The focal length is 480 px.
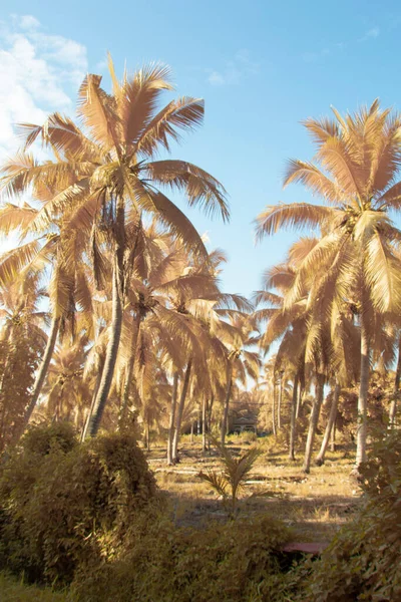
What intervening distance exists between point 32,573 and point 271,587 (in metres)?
4.21

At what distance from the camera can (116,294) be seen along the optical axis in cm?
1223

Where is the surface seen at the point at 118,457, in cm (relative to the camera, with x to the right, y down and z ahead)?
(-126, 239, 737)

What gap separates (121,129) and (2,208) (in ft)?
16.1

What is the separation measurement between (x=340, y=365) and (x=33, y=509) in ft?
49.4

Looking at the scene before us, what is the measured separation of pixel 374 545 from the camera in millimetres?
3623

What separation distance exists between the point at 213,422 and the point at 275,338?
4467cm

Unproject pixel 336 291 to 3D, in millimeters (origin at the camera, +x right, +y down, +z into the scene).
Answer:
(4110, -288, 14516)

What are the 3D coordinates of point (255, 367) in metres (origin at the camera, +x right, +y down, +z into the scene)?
(3.86, 4.71, 33.88)

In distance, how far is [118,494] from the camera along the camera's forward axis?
6.93 m

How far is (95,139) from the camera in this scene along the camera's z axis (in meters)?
12.1

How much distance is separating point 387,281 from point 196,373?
47.0ft

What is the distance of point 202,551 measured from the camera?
559 cm

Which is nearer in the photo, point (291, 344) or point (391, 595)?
point (391, 595)

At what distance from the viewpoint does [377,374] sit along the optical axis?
2962 cm

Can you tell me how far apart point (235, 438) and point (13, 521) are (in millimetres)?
44006

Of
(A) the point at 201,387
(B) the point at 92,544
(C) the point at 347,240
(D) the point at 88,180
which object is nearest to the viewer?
(B) the point at 92,544

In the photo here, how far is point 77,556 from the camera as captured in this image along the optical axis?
259 inches

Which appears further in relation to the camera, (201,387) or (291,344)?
(201,387)

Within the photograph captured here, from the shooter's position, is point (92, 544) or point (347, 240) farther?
point (347, 240)

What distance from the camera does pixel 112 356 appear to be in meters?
11.5

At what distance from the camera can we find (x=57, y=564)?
6.84 meters

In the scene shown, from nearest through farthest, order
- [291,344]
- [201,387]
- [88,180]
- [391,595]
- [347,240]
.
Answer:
[391,595] < [88,180] < [347,240] < [291,344] < [201,387]
